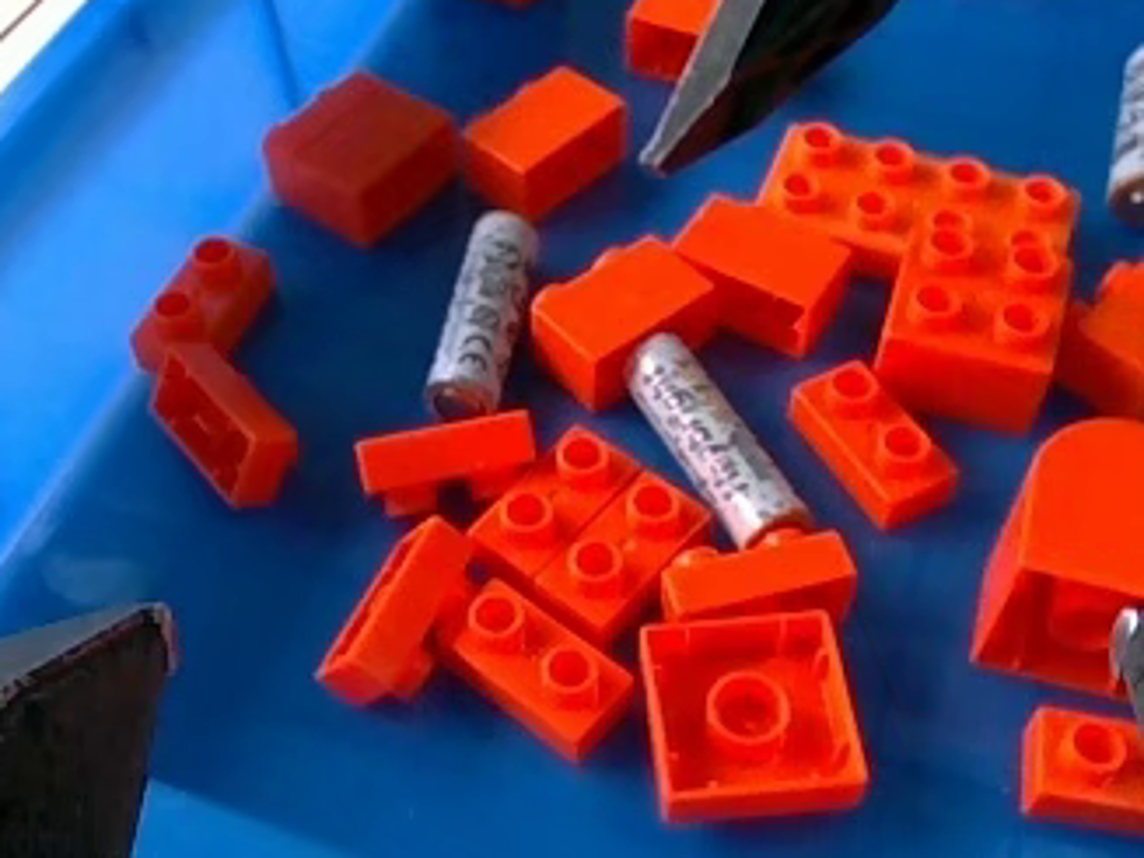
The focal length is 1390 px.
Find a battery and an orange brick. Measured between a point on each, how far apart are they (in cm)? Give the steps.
Battery: pixel (687, 411), depth ≈ 23.4 cm
Orange brick: pixel (897, 474), depth ≈ 22.7 cm
Gap in the image plane ≈ 3.6 cm
Depth gap = 23.4 - 22.7 = 0.7 cm
Total distance = √(gap in the image plane² + depth gap²) = √(3.6² + 0.7²) = 3.7 cm
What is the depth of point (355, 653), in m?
0.208
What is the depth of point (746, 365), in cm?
25.3
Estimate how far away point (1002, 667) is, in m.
0.216
